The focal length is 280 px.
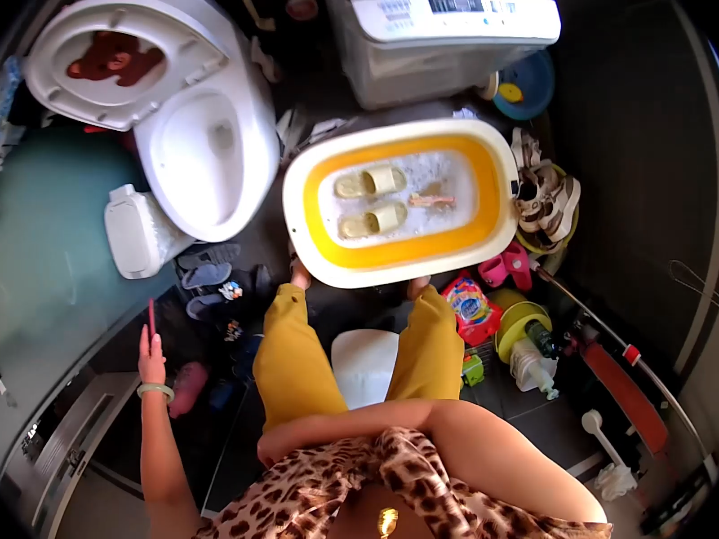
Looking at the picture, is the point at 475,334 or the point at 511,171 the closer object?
the point at 511,171

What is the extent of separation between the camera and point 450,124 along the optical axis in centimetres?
73.5

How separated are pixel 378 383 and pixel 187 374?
3.335 feet

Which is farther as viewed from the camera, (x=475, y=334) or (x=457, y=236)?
(x=475, y=334)

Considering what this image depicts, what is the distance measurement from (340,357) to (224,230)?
65.9 centimetres

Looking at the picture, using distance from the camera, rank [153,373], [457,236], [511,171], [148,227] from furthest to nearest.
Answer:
[457,236]
[511,171]
[148,227]
[153,373]

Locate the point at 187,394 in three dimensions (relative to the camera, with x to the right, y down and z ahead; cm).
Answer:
(-87.7, 64.0, 110.3)

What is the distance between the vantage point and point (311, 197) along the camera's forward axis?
34.26 inches

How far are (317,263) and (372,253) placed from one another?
0.184 meters

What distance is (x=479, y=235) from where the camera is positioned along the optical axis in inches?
35.47

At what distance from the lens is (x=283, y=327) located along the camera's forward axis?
2.093ft

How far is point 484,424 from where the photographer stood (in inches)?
9.33

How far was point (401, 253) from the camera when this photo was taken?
0.893 meters

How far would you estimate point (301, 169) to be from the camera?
2.632 ft

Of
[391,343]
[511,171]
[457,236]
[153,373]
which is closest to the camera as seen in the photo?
[153,373]

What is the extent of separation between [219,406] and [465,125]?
1.576 meters

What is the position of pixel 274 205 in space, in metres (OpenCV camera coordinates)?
(-0.362, -0.272, 1.115)

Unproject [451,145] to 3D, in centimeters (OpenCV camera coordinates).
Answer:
(31.8, -42.3, 84.2)

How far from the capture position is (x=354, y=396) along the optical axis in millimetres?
1095

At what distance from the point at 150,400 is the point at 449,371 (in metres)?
0.618

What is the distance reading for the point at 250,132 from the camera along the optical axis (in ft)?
1.823

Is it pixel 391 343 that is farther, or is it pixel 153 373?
pixel 391 343

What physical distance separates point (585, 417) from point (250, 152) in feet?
4.136
